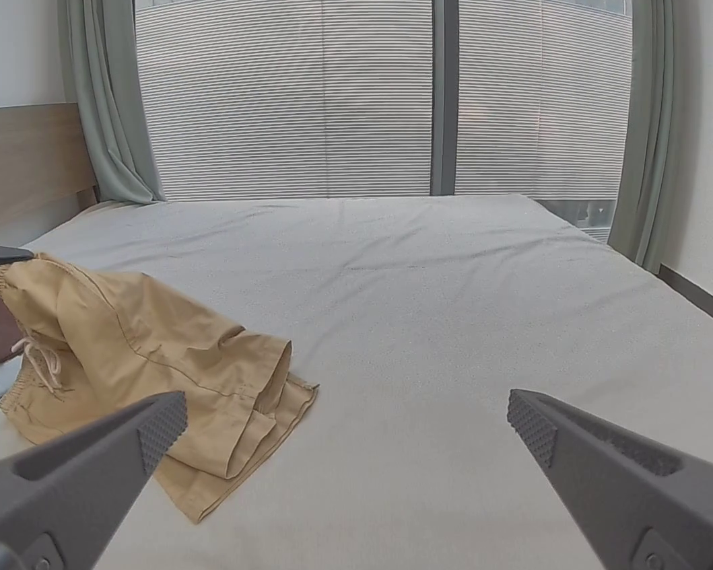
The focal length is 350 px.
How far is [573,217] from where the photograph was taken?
60.67 inches

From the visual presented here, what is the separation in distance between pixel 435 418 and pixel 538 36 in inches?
61.86

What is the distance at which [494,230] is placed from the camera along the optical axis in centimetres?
104.7

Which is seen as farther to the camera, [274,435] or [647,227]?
[647,227]

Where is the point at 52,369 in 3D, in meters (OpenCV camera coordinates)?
(-0.472, 0.153, 0.441)

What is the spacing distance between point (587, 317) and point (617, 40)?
4.931ft

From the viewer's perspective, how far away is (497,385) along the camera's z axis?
47.7 cm

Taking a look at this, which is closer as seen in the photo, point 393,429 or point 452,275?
point 393,429

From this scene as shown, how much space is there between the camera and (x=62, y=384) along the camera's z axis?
0.436m

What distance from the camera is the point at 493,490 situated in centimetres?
34.1

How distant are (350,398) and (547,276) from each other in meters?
0.561

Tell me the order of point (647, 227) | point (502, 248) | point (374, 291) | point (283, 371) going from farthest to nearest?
point (647, 227) → point (502, 248) → point (374, 291) → point (283, 371)

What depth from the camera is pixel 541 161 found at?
4.652ft

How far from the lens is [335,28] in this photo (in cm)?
121.0

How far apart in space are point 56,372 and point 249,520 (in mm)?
390

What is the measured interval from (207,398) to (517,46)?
1.622 metres

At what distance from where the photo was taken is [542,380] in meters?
0.477

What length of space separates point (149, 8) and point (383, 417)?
5.770 ft

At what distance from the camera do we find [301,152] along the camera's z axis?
4.753 ft

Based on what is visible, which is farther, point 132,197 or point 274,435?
point 132,197

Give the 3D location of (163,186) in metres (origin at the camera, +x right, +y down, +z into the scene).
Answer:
(-0.903, -0.437, 1.449)

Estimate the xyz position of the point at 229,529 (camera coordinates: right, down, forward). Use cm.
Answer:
(-12.1, 24.8, 30.7)

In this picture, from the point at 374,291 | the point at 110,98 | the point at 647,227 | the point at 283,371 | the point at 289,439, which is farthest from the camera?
the point at 647,227
